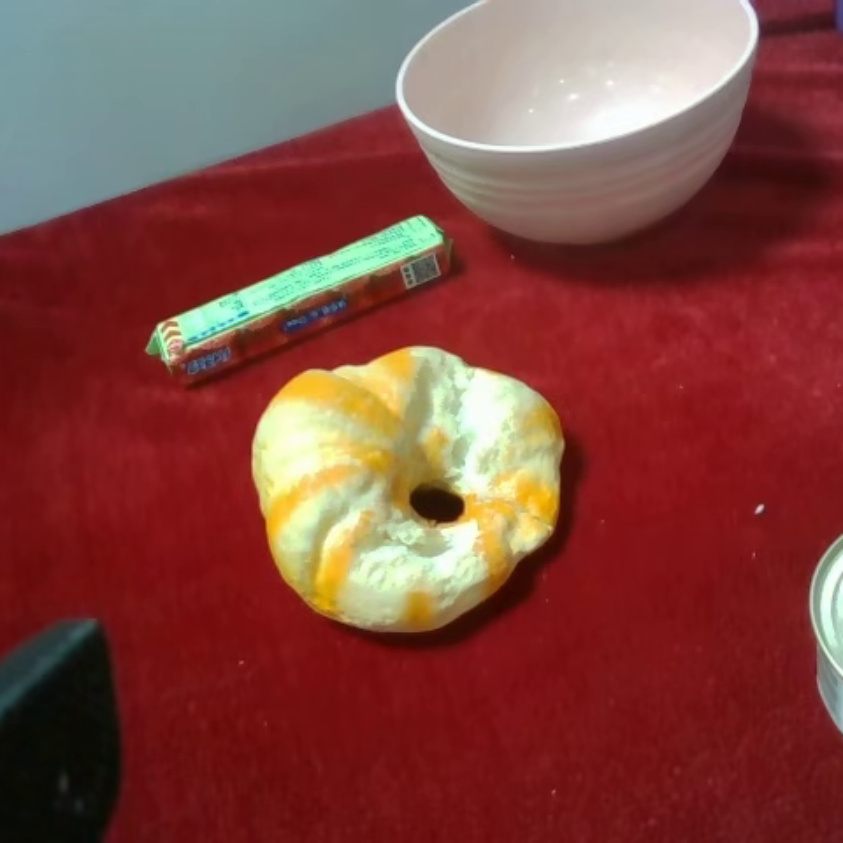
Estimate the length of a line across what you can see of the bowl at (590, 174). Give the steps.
Real span ~ 13.0 cm
Edges: (406, 122), (738, 122)
Span in pixels = 738 - 406 = 332 px
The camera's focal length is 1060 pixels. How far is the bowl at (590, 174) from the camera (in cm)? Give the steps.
Depth = focal length * real span / span in pixels = 1060 * 13.0 / 332 = 41.5 cm
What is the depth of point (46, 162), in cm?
55.9
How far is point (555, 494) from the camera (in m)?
0.35
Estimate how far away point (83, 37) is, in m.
0.53
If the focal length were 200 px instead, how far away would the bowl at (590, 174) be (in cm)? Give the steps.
Depth = focal length * real span / span in pixels = 200 * 13.0 / 332 = 7.8 cm
